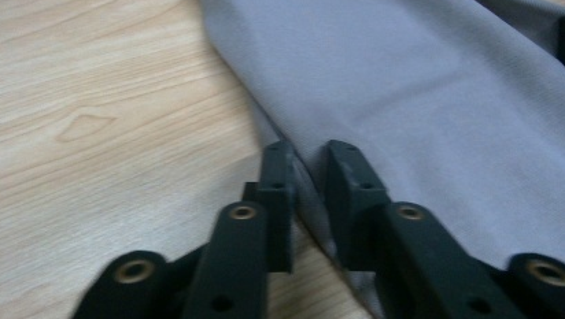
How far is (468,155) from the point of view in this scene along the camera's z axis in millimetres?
112

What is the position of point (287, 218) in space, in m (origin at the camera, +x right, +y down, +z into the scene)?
(0.001, 0.015, 0.075)

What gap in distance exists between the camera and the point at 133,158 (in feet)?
0.376

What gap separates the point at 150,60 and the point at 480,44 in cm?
16.0

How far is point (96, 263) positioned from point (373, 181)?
0.091 meters

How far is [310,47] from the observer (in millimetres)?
141

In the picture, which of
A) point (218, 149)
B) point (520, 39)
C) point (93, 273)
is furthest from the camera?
point (520, 39)

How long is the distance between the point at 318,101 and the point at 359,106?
0.017 meters

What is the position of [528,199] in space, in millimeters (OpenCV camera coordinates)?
(85, 14, 102)

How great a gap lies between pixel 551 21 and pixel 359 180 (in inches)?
6.31

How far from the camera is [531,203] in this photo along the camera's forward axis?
10.2 cm

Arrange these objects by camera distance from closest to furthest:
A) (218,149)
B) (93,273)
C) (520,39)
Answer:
1. (93,273)
2. (218,149)
3. (520,39)

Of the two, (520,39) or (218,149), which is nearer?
(218,149)

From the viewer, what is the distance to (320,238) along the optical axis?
92mm

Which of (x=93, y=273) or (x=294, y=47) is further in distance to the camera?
(x=294, y=47)

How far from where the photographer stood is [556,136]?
119 mm

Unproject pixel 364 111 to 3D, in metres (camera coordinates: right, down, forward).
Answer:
(0.033, -0.019, 0.120)

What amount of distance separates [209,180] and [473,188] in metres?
0.095

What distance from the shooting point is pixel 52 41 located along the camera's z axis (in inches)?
5.46

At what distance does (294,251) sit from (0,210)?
102mm

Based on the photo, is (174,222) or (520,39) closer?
(174,222)

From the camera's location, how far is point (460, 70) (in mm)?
140

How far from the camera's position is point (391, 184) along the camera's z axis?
0.332 ft
